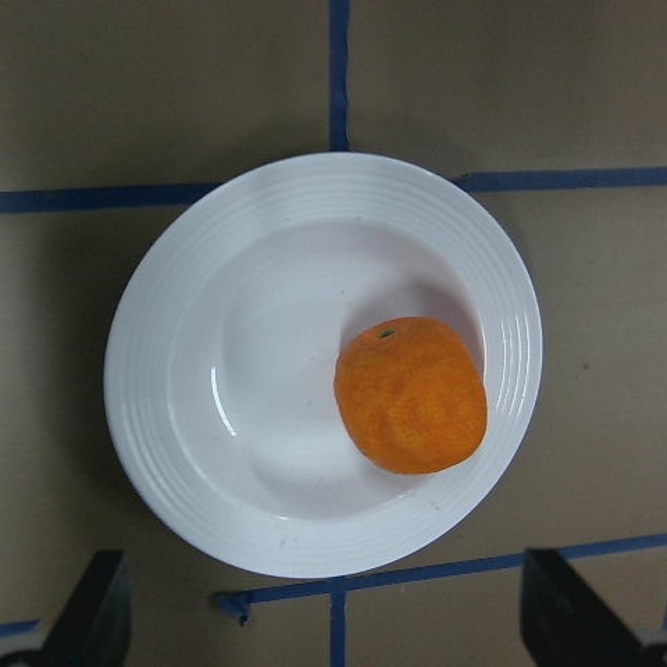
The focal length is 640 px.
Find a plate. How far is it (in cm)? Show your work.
Location: (236, 402)
Edge pixels: (104, 366), (541, 366)
Size in pixels = 541 - 104 = 437 px
Physical size ~ 23.7 cm
Depth = focal length * physical size / size in pixels = 640 * 23.7 / 437 = 34.7 cm
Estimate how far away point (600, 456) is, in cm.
42.1
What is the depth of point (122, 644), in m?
0.14
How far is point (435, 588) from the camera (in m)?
0.43
